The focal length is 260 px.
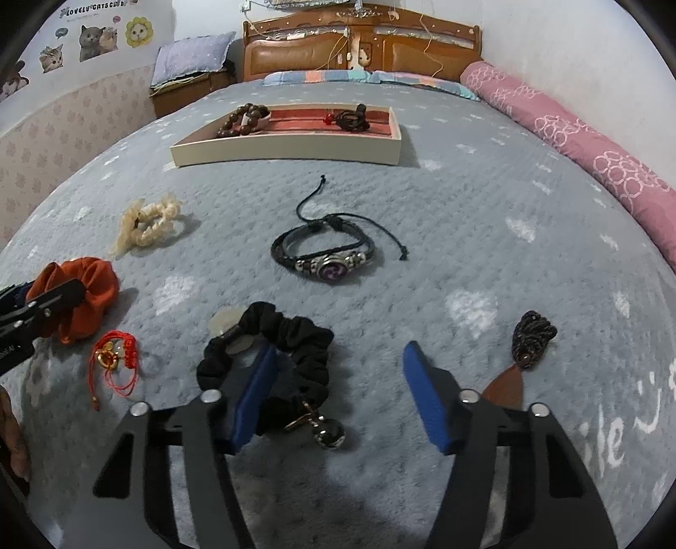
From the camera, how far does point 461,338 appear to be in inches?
5.16

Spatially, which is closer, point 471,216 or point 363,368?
point 363,368

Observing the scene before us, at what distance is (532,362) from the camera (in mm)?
107

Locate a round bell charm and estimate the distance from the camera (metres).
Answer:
[330,435], 0.088 metres

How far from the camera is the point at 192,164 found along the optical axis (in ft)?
1.034

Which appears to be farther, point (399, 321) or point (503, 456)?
point (399, 321)

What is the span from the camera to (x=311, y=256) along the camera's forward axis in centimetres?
16.2

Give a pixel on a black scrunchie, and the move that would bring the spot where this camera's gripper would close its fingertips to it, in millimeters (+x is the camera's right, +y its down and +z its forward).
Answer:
(296, 338), offset (-20, -10, -18)

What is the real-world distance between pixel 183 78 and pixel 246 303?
209.1cm

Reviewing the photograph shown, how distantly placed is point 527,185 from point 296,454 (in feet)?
1.316

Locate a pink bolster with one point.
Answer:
(592, 148)

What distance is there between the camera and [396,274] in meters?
0.168

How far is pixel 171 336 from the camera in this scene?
0.128 meters

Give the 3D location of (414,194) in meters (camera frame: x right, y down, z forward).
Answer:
(0.075, -0.083, 0.243)

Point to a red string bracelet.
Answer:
(112, 359)

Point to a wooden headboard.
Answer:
(359,47)

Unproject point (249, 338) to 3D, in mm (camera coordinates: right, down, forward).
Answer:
(-44, 30, 122)

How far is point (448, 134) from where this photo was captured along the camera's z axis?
0.418 metres

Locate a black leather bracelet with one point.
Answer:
[325,254]

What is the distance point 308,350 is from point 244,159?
296 millimetres

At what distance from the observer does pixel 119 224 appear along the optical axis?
0.219 m

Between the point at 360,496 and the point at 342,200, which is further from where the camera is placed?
the point at 342,200

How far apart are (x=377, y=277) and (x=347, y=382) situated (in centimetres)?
7.4
